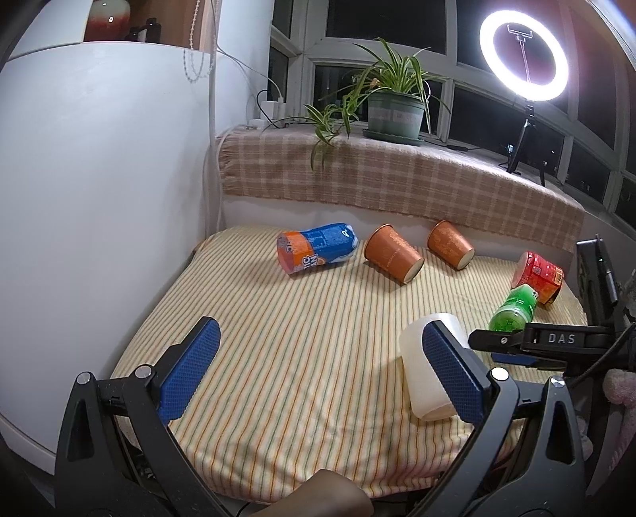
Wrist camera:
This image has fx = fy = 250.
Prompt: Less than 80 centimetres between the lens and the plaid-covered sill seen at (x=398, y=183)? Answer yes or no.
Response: Yes.

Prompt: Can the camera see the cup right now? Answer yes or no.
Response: Yes.

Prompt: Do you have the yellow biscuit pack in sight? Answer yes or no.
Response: No.

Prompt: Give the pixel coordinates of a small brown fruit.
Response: No small brown fruit in this image.

